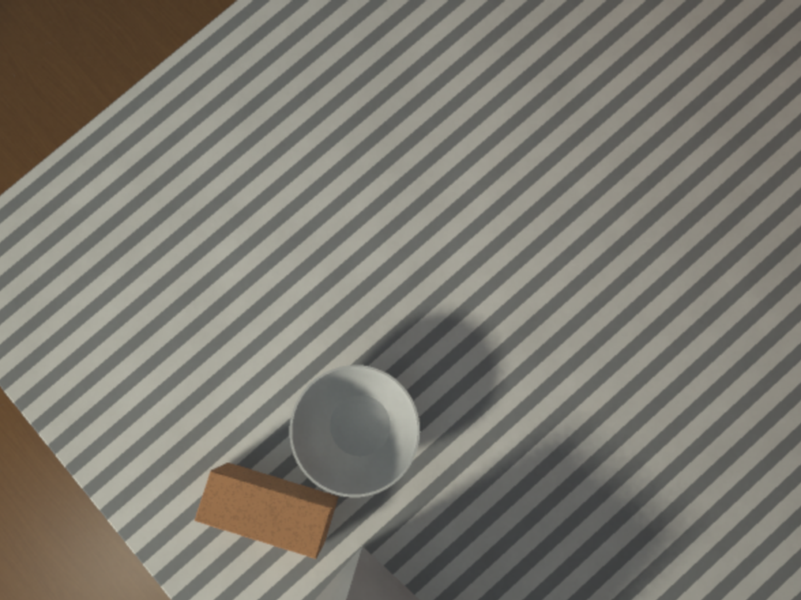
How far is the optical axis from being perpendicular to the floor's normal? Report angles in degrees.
roughly 82 degrees
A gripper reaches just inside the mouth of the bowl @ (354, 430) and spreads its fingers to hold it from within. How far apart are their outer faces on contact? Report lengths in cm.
roughly 9.1 centimeters
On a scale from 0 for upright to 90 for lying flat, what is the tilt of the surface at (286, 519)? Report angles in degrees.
roughly 90 degrees
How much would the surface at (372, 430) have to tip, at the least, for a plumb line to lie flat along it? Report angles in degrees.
roughly 90 degrees
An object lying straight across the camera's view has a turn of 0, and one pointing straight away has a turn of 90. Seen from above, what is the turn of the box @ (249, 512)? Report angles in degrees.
roughly 17 degrees
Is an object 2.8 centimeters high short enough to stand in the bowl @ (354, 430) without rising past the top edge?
yep
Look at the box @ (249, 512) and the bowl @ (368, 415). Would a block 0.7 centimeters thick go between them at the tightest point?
yep
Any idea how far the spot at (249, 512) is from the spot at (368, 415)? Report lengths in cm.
roughly 11.3 centimeters
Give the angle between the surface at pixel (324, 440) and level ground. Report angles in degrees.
roughly 45 degrees
